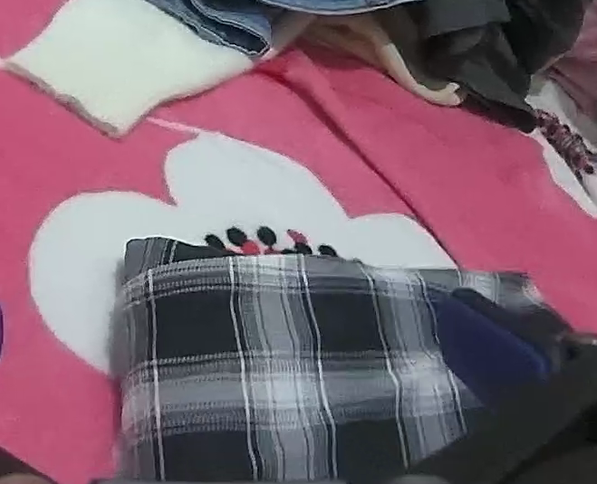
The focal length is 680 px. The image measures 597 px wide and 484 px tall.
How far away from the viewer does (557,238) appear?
0.481 metres

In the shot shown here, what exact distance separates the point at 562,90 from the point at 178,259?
0.547 meters

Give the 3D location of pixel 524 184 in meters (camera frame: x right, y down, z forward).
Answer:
(0.181, -0.041, 0.514)

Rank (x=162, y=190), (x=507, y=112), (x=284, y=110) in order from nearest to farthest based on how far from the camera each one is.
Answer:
(x=162, y=190), (x=284, y=110), (x=507, y=112)

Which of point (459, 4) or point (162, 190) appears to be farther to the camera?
point (459, 4)

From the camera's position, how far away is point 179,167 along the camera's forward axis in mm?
347

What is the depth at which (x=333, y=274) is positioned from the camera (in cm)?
29.7

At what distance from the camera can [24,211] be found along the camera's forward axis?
0.918 feet

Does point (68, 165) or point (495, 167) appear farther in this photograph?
point (495, 167)

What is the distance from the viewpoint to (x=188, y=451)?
0.225 metres

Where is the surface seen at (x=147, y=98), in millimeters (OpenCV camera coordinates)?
(-84, -79, 360)

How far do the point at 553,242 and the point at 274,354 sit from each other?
0.298 m

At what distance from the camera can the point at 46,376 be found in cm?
24.0

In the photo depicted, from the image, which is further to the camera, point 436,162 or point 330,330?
point 436,162

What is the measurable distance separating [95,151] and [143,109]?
0.044 metres

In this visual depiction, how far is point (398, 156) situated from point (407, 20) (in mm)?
124

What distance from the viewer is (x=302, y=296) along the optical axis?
0.281m

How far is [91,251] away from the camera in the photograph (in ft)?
0.939

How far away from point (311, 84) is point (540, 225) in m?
0.202

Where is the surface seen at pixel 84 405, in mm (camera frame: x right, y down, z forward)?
(-79, 64, 241)

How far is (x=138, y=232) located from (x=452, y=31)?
30.2 centimetres

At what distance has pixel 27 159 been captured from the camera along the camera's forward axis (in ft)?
0.977

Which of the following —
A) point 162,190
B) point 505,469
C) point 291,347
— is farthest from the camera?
point 162,190
